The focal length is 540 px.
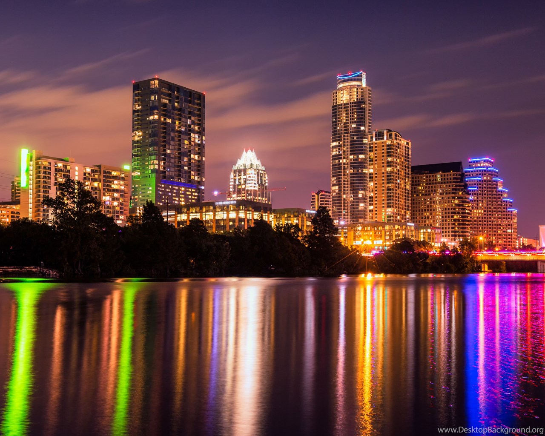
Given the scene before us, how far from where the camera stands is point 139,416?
12.3 meters

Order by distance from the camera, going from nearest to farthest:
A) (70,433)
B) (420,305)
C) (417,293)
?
(70,433)
(420,305)
(417,293)

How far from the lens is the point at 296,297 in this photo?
174 ft

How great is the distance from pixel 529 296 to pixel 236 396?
51620 mm

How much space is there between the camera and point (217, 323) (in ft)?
97.0

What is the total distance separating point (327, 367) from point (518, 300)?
1561 inches

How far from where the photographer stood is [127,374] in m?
16.6

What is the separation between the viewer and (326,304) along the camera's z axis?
145ft

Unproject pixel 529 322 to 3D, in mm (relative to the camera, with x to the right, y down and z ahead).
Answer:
(15165, 6169, 32000)

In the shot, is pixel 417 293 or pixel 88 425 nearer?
pixel 88 425

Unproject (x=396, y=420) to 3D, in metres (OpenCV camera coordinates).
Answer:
(2.78, 4.56, 12.19)

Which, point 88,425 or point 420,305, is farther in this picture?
point 420,305

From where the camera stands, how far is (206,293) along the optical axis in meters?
56.6

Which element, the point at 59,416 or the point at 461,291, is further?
the point at 461,291

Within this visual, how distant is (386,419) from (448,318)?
75.9 feet

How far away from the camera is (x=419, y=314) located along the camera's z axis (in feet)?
119

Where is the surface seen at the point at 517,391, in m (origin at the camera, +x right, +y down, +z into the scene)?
(6.70, 4.77, 14.86)

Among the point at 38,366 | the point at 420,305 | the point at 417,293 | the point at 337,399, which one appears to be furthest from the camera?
the point at 417,293

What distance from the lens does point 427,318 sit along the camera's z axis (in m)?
33.4

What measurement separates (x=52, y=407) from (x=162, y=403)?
8.38 ft

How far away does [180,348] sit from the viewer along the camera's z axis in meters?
21.3

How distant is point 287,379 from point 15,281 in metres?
71.6

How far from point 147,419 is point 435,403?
6.99m
